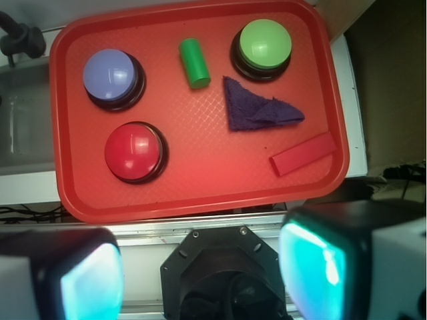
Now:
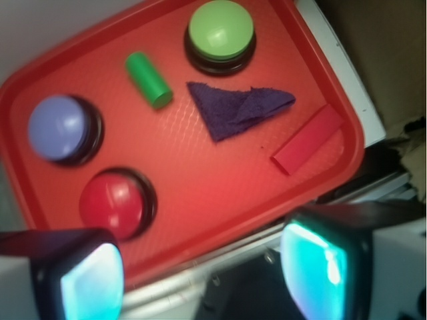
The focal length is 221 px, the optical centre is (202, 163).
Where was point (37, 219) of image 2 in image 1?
[63, 143]
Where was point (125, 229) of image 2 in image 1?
[135, 173]
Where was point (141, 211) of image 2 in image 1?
[153, 165]
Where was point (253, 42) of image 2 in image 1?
[286, 63]
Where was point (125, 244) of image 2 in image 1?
[130, 187]
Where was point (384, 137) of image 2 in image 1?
[365, 174]
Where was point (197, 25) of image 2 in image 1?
[247, 34]
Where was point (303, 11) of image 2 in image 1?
[335, 51]
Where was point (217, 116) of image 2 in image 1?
[239, 111]
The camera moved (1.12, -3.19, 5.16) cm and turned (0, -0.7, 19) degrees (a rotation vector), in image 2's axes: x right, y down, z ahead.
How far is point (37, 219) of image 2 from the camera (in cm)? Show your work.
Match in image 1: (63, 143)
Lens distortion: too large to triangulate
Depth ~ 26.2 cm
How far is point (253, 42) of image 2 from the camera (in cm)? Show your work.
Match in image 1: (286, 63)
Lens distortion: small
With the camera's turn undone = (286, 63) rotated by (0, 0.7, -19) degrees = (252, 40)
Parallax in y = 40 - 42 = -2 px, too small to triangulate
Depth ~ 25.2 cm
